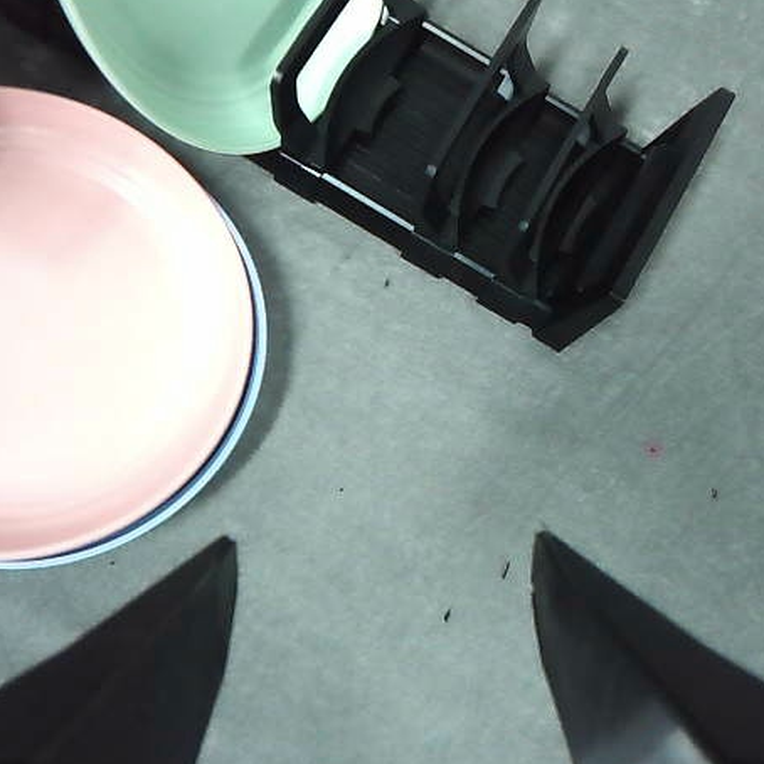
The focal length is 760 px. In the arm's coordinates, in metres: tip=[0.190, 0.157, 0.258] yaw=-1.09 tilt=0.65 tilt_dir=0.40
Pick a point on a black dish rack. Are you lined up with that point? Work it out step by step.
Black dish rack: pixel (507, 180)
Where the gripper would land, going straight down: (350, 583)
Gap right in the picture ≈ 0.076 m
Gap up in the picture ≈ 0.200 m
Picture right, in the arm's axes = (cos(yaw), sin(yaw)) = (cos(-1.09), sin(-1.09)) = (0.462, -0.887)
Picture up, in the arm's axes = (-sin(yaw), cos(yaw)) = (0.887, 0.462)
Move = gap right × picture right + gap up × picture up = 0.076 × (0.462, -0.887) + 0.200 × (0.887, 0.462) = (0.213, 0.025) m
New position = tip + move = (0.190, 0.157) + (0.213, 0.025) = (0.403, 0.182) m
Length of the move = √(0.213² + 0.025²) = 0.214 m
Lined up (within 0.02 m)? 0.214 ≥ 0.02, so no
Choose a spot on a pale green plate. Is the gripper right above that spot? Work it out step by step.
Pale green plate: pixel (194, 54)
Where the gripper would land, going straight down: (350, 583)
Gap right in the picture ≈ -0.076 m
Gap up in the picture ≈ 0.226 m
Picture right, in the arm's axes = (cos(yaw), sin(yaw)) = (cos(-1.09), sin(-1.09)) = (0.462, -0.887)
Picture up, in the arm's axes = (-sin(yaw), cos(yaw)) = (0.887, 0.462)
Move = gap right × picture right + gap up × picture up = -0.076 × (0.462, -0.887) + 0.226 × (0.887, 0.462) = (0.165, 0.172) m
New position = tip + move = (0.190, 0.157) + (0.165, 0.172) = (0.355, 0.329) m
Length of the move = √(0.165² + 0.172²) = 0.238 m
Lined up (within 0.02 m)? 0.238 ≥ 0.02, so no
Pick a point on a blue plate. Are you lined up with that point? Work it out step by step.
Blue plate: pixel (244, 408)
Where the gripper would land, going straight down: (350, 583)
Gap right in the picture ≈ -0.049 m
Gap up in the picture ≈ 0.074 m
Picture right, in the arm's axes = (cos(yaw), sin(yaw)) = (cos(-1.09), sin(-1.09)) = (0.462, -0.887)
Picture up, in the arm's axes = (-sin(yaw), cos(yaw)) = (0.887, 0.462)
Move = gap right × picture right + gap up × picture up = -0.049 × (0.462, -0.887) + 0.074 × (0.887, 0.462) = (0.043, 0.078) m
New position = tip + move = (0.190, 0.157) + (0.043, 0.078) = (0.233, 0.235) m
Length of the move = √(0.043² + 0.078²) = 0.089 m
Lined up (within 0.02 m)? 0.089 ≥ 0.02, so no
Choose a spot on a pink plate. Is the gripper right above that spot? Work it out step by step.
Pink plate: pixel (24, 320)
Where the gripper would land, going straight down: (350, 583)
Gap right in the picture ≈ -0.154 m
Gap up in the picture ≈ 0.116 m
Picture right, in the arm's axes = (cos(yaw), sin(yaw)) = (cos(-1.09), sin(-1.09)) = (0.462, -0.887)
Picture up, in the arm's axes = (-sin(yaw), cos(yaw)) = (0.887, 0.462)
Move = gap right × picture right + gap up × picture up = -0.154 × (0.462, -0.887) + 0.116 × (0.887, 0.462) = (0.032, 0.190) m
New position = tip + move = (0.190, 0.157) + (0.032, 0.190) = (0.222, 0.347) m
Length of the move = √(0.032² + 0.190²) = 0.193 m
Lined up (within 0.02 m)? 0.193 ≥ 0.02, so no
